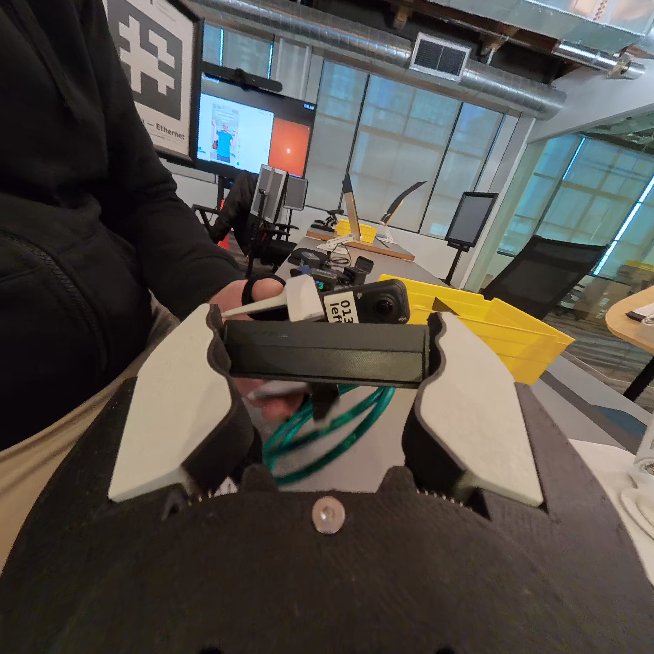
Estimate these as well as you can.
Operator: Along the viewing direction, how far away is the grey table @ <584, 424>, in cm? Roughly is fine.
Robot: ~41cm
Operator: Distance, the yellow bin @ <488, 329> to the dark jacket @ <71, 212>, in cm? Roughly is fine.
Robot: ~51cm
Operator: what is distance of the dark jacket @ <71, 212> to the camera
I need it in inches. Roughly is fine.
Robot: ~9in
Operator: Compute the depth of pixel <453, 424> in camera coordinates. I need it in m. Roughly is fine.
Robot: ~0.07m
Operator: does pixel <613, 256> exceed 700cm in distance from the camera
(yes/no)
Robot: No
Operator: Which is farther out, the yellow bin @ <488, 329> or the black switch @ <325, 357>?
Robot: The yellow bin
